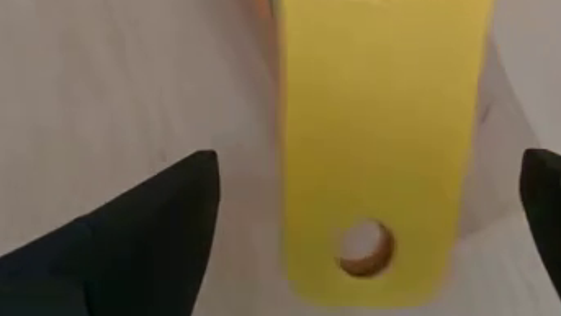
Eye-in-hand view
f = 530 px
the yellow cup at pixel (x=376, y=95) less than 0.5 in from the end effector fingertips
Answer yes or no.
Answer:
No
